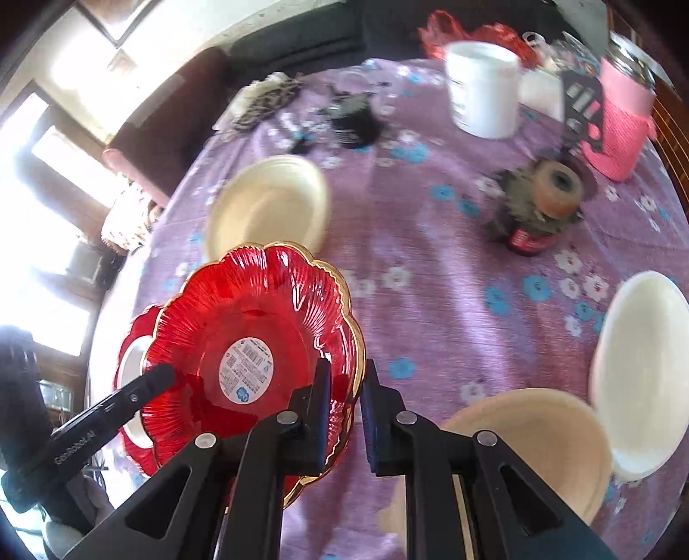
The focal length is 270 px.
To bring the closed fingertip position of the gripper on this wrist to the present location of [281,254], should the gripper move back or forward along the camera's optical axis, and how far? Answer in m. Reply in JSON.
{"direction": "forward", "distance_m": 0.025}

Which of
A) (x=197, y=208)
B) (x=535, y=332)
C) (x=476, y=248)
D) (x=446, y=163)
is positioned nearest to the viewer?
(x=535, y=332)

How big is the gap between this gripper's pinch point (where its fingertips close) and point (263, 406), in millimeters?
56

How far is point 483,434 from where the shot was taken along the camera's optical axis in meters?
0.064

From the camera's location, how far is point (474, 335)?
0.181 metres

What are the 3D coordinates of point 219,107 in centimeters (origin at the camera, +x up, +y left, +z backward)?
(114.4, 72.7, -116.0)

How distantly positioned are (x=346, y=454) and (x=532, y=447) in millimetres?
145

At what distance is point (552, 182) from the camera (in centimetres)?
10.8

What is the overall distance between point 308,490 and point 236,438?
16.1 cm

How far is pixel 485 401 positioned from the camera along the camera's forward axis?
0.122m

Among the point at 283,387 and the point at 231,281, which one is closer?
the point at 283,387

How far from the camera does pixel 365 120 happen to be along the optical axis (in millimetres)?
261

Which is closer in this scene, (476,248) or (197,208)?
(476,248)

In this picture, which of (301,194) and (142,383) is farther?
(301,194)

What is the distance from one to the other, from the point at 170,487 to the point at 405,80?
51.1 centimetres

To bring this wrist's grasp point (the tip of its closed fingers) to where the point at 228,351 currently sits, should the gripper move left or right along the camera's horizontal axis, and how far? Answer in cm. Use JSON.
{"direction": "left", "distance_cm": 7.5}

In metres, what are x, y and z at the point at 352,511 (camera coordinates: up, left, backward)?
(-0.175, -0.010, -0.164)

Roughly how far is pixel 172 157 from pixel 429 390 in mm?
1515

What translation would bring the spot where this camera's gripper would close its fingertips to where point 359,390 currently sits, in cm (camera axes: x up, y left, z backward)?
(-0.2, -0.7, 2.5)

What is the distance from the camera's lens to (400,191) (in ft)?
0.805

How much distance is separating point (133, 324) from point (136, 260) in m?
2.324

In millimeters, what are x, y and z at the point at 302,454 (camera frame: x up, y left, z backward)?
(-46, 11, -67)

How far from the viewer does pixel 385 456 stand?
0.066 meters

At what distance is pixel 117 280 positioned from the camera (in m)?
2.002

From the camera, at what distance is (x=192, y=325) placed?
6.54 inches

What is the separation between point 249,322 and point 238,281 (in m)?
0.029

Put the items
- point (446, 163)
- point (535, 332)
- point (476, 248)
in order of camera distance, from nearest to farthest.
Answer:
point (535, 332), point (476, 248), point (446, 163)
